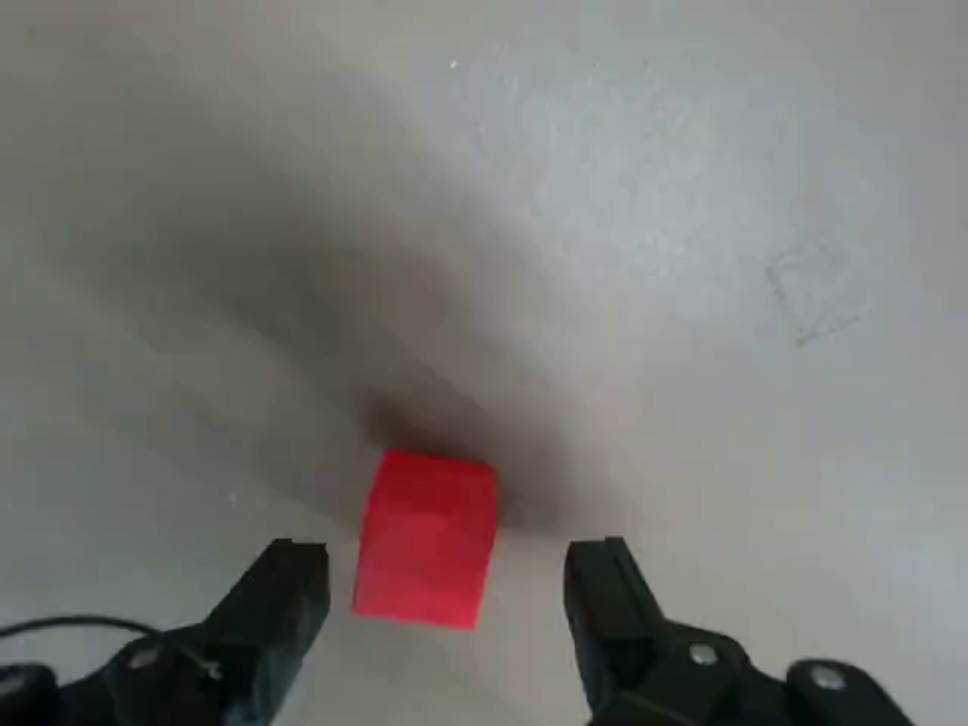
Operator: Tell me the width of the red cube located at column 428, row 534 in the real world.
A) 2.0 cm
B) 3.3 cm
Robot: B) 3.3 cm
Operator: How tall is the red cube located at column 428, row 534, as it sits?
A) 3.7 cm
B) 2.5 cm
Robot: A) 3.7 cm
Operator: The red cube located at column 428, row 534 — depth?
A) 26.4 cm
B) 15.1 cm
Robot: B) 15.1 cm
